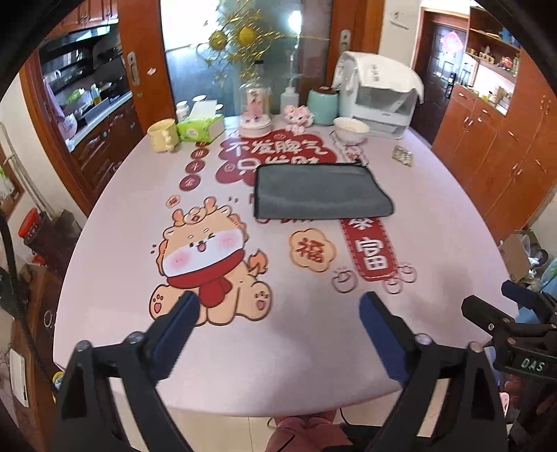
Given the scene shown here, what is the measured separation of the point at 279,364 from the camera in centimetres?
26.5

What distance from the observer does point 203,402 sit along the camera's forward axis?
223 millimetres

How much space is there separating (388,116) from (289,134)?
35.9 centimetres

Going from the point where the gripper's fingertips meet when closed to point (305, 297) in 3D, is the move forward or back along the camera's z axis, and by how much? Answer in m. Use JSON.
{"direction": "forward", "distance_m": 0.195}

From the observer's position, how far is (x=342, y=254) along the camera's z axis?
373 millimetres

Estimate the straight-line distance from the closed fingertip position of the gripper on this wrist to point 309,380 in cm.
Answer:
21.2

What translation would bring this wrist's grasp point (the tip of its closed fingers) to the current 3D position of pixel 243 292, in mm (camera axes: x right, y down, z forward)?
(-53, 56, 199)

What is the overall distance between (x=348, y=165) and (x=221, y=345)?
19.84 inches

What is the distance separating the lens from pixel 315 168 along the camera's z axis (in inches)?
20.14

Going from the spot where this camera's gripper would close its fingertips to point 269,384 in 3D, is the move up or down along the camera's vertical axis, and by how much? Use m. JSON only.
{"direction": "down", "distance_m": 0.172}

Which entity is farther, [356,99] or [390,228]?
[356,99]

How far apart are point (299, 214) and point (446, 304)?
0.35 m

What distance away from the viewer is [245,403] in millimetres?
228

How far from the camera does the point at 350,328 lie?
11.59 inches

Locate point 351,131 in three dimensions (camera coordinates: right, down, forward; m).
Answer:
(0.217, -0.304, 0.547)

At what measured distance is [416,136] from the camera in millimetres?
2409

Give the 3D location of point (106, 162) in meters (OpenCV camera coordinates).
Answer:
(-1.319, -0.570, 1.192)

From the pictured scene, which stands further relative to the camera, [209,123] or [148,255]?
[209,123]

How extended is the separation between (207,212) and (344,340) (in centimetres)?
35.0

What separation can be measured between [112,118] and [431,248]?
6.858 feet

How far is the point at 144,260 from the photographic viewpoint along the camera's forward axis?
357 millimetres

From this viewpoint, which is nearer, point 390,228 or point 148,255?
point 148,255

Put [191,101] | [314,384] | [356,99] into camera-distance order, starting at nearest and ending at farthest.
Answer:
[314,384] → [356,99] → [191,101]

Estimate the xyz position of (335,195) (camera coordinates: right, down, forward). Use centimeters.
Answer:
(12.7, -8.8, 44.8)

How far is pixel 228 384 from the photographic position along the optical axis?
243mm

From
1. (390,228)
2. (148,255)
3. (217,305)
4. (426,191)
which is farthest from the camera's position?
(426,191)

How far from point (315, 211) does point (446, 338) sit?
364 millimetres
